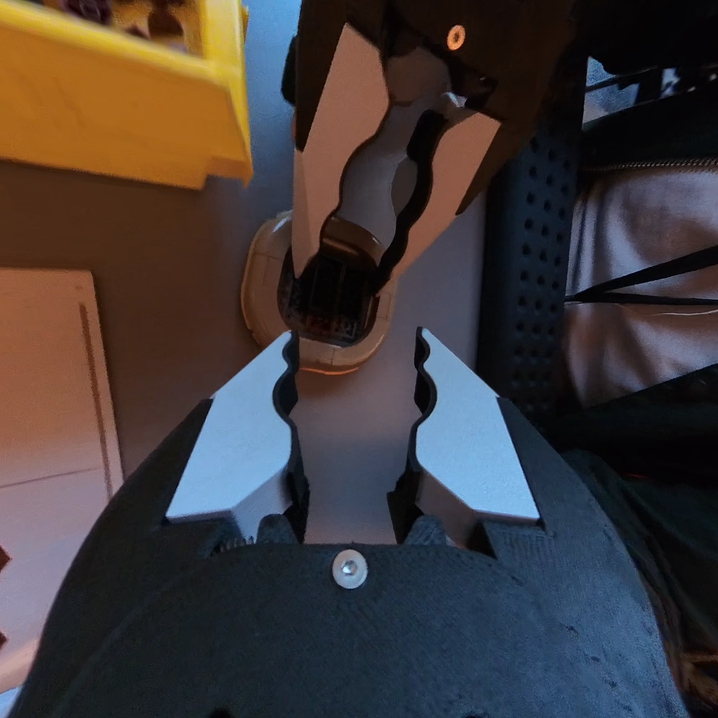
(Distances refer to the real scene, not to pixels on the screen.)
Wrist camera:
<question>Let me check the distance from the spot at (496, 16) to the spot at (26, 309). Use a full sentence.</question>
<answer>The 3D distance between the spot at (496, 16) and the spot at (26, 309) comes to 22.2 centimeters.</answer>
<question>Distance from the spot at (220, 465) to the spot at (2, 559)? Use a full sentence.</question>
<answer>The actual distance between the spot at (2, 559) and the spot at (220, 465) is close to 16.0 centimeters.</answer>
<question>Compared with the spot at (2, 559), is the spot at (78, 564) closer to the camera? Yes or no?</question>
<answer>Yes</answer>
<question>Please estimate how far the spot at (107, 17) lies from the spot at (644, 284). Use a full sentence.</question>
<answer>From the spot at (107, 17) to the spot at (644, 284) it is 41.5 centimeters.</answer>
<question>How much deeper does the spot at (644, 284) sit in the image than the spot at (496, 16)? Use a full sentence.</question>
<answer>The spot at (644, 284) is farther from the camera than the spot at (496, 16) by 17.8 centimeters.</answer>
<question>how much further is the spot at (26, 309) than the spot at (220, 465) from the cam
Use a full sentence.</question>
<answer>The spot at (26, 309) is farther from the camera than the spot at (220, 465) by 6.4 centimeters.</answer>
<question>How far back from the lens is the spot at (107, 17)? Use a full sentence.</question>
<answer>The spot at (107, 17) has a depth from the camera of 13.4 centimeters.</answer>
